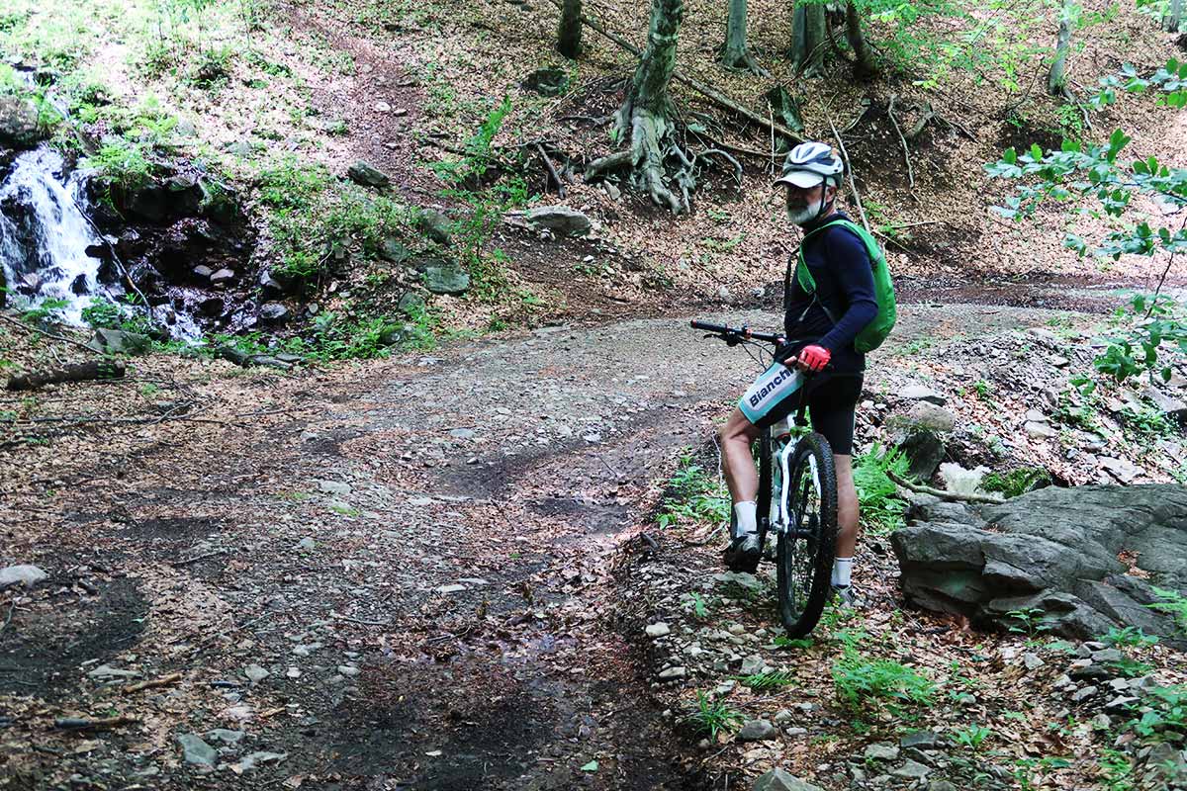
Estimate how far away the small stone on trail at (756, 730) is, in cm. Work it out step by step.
Endpoints: (737, 734), (776, 730)
Actual size ~ 16.1 cm
Size in the image = sqrt((776 - 737)**2 + (734 - 730)**2) = 39 px
Focal length ~ 840 px
Depth = focal length * actual size / size in the image = 840 * 16.1 / 39 = 346.8 cm
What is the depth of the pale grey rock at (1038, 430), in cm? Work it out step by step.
Endpoints: (1023, 428), (1057, 432)
Actual size ~ 37.2 cm
Size in the image = sqrt((1057 - 1023)**2 + (432 - 428)**2) = 34 px
Depth = focal length * actual size / size in the image = 840 * 37.2 / 34 = 919.1 cm
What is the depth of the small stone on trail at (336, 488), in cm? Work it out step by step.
Endpoints: (318, 485), (351, 490)
Actual size ~ 24.1 cm
Size in the image = sqrt((351 - 318)**2 + (490 - 485)**2) = 33 px
Depth = focal length * actual size / size in the image = 840 * 24.1 / 33 = 613.5 cm
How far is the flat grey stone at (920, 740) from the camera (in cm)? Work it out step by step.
Endpoints: (900, 739), (940, 739)
Actual size ~ 16.1 cm
Size in the image = 940 - 900 = 40 px
Depth = focal length * actual size / size in the image = 840 * 16.1 / 40 = 338.1 cm
